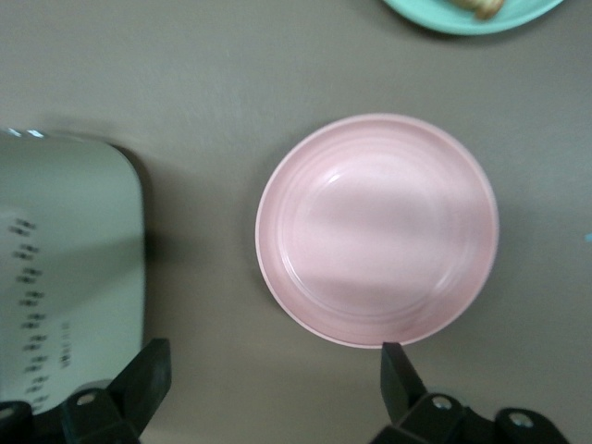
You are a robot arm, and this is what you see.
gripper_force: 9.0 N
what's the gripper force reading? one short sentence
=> The gripper force is 9.0 N.
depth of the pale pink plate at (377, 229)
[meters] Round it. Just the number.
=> 0.32
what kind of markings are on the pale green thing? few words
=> column of small dark marks
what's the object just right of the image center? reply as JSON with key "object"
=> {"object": "pink plate"}
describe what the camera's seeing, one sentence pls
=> A pink plate sits on a grey surface between a pale green object with dark markings and a partly visible turquoise dish, with black gripper fingers at the bottom edge.
